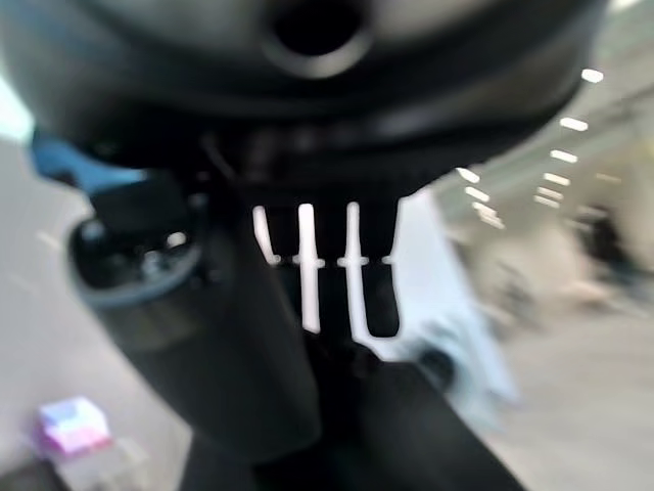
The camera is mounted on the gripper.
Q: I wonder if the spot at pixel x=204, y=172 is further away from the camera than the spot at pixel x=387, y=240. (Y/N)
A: N
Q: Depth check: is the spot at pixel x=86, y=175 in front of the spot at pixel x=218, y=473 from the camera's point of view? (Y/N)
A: Y
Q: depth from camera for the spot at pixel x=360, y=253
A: about 0.126 m
